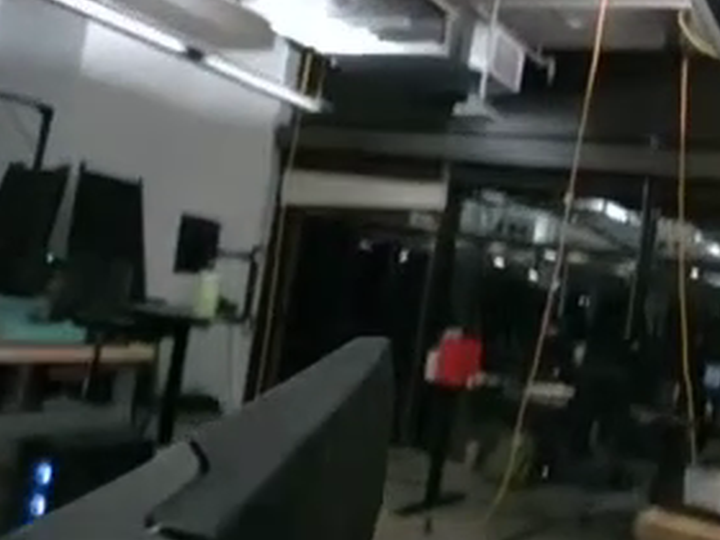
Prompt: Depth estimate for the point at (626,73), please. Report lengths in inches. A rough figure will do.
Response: 204 in.

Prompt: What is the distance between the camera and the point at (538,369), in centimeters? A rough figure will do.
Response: 503 cm.

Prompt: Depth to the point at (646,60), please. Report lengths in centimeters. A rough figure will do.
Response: 514 cm.

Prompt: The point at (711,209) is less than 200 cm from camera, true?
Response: No.

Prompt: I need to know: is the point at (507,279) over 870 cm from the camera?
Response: No.

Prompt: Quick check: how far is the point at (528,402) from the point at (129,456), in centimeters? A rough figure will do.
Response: 228 cm.

